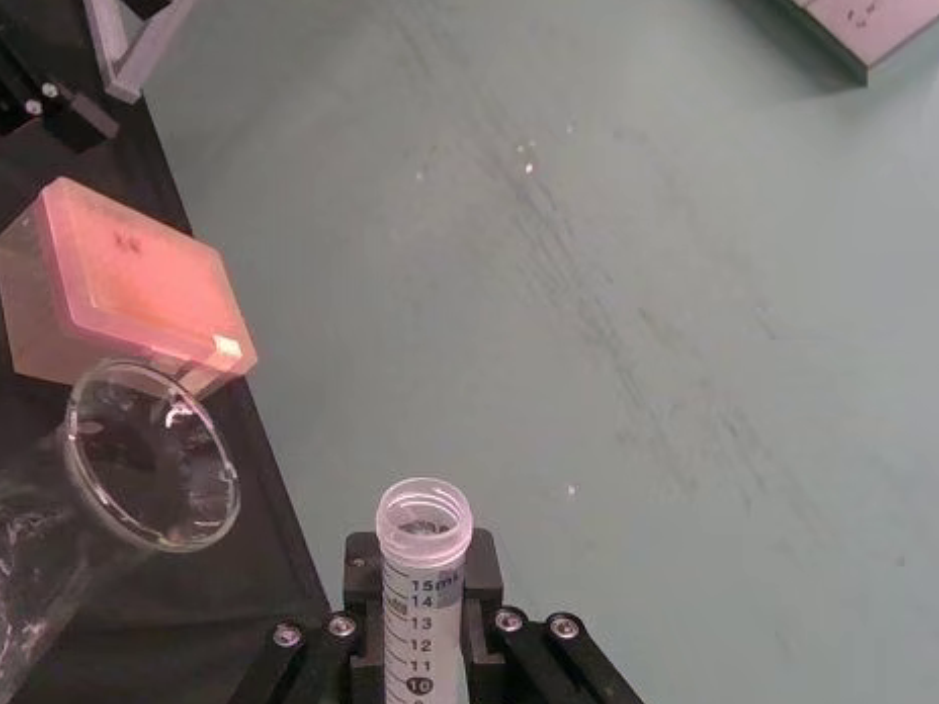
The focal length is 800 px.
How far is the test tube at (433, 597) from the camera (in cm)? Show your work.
Physical size ≈ 1.4 cm
Edge pixels: (383, 597), (462, 597)
Size in the image = 462 − 383 = 79 px
Depth = focal length × physical size ÷ size in the image = 800 × 1.4 ÷ 79 = 14.2 cm
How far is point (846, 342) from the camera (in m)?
0.66
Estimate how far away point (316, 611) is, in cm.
43.5
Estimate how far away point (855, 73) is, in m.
0.70
